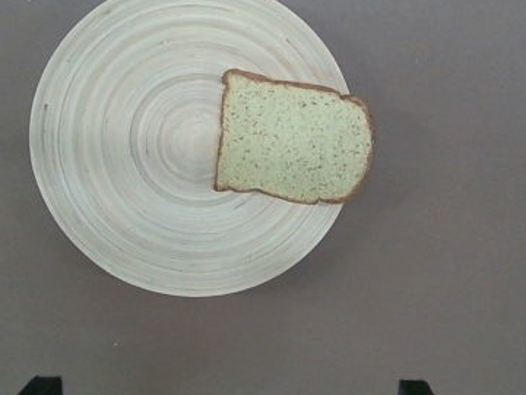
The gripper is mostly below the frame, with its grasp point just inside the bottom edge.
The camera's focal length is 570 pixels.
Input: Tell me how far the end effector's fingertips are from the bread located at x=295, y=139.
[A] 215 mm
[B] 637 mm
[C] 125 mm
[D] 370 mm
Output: D
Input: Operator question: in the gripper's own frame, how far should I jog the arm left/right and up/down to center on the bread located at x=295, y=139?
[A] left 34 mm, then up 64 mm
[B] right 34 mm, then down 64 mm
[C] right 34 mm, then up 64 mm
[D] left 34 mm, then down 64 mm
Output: C
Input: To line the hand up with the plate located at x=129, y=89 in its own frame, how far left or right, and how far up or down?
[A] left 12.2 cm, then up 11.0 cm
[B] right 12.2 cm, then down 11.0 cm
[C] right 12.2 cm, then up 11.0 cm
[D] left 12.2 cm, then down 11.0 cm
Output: A
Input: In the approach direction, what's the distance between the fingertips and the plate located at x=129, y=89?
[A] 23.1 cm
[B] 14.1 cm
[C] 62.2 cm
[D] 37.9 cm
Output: D
